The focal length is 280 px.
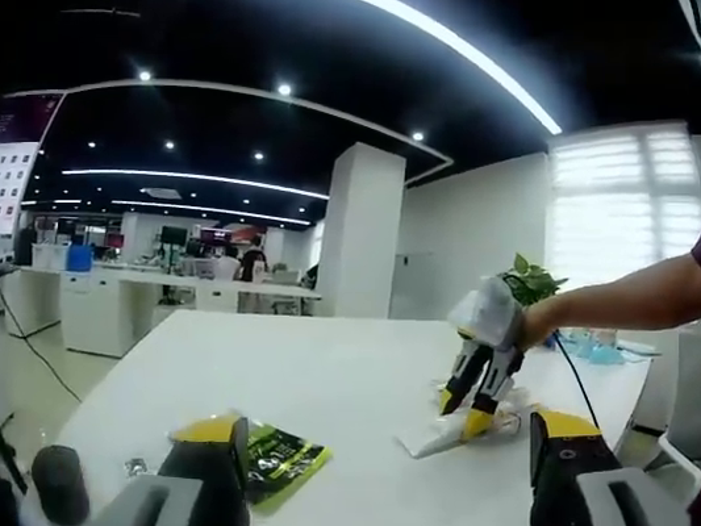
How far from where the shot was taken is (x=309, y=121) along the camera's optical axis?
3.124 metres

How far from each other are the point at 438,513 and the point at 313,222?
5855 millimetres

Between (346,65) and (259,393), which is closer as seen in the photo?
(259,393)

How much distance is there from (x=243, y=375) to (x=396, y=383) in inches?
11.07

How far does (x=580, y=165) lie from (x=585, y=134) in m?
0.370

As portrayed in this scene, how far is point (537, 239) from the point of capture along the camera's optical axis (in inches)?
90.26

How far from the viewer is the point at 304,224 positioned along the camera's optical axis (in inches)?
231.90

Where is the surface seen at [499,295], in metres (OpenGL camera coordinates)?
(0.164, -0.034, -0.277)

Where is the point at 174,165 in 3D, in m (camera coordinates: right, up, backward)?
(-3.297, 1.867, -4.178)

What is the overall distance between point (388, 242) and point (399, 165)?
3.396 ft

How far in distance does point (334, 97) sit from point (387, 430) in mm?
3033

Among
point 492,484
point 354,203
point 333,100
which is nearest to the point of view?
point 492,484

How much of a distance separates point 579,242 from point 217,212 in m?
6.591

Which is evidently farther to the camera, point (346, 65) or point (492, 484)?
point (346, 65)

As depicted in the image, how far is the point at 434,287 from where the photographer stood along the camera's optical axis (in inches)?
137.84

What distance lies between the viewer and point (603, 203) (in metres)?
1.698

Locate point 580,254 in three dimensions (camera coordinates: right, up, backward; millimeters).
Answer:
(2053, 137, -1882)

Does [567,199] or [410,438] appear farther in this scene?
[567,199]

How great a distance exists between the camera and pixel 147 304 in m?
2.674

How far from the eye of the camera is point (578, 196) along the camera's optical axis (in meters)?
1.937

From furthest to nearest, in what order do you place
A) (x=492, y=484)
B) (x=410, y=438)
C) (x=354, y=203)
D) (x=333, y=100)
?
(x=354, y=203)
(x=333, y=100)
(x=410, y=438)
(x=492, y=484)

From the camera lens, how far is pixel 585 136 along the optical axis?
182.3 centimetres

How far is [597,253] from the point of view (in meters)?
1.724
